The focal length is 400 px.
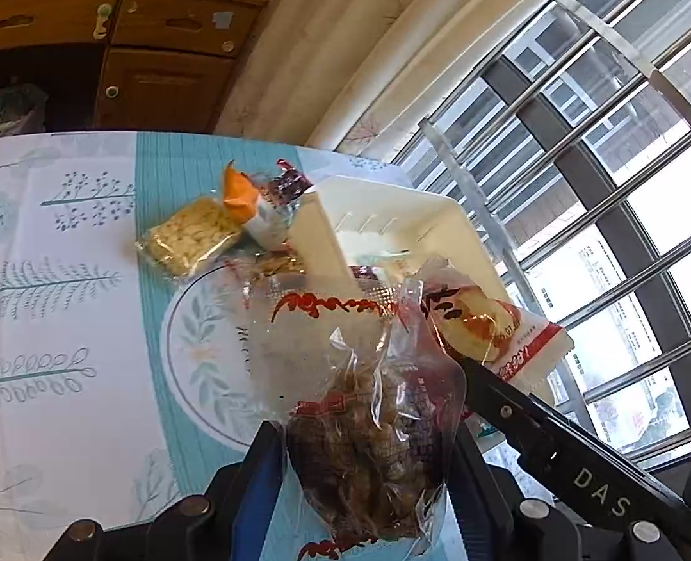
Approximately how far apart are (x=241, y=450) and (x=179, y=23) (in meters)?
0.916

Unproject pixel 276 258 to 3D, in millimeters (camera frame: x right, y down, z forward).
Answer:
(-69, -23, 394)

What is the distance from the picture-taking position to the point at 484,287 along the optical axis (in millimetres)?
507

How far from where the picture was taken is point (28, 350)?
0.812ft

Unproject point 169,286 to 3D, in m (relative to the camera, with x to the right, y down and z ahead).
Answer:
(-0.168, 0.002, 0.352)

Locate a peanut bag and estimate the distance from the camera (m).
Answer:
(371, 450), 0.095 m

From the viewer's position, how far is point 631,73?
0.424 metres

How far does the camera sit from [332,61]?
52.8 cm

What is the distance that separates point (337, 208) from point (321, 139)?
7.62 inches

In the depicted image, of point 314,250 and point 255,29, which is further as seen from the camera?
point 255,29

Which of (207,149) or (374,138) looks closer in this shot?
(207,149)

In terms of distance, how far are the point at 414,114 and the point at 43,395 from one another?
59.4 centimetres

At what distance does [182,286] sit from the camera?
359 millimetres

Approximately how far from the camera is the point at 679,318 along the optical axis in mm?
404

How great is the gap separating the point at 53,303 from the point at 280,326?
0.939ft

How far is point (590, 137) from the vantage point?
1.670ft

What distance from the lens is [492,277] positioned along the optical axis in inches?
19.64

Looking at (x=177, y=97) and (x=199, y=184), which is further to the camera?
(x=177, y=97)
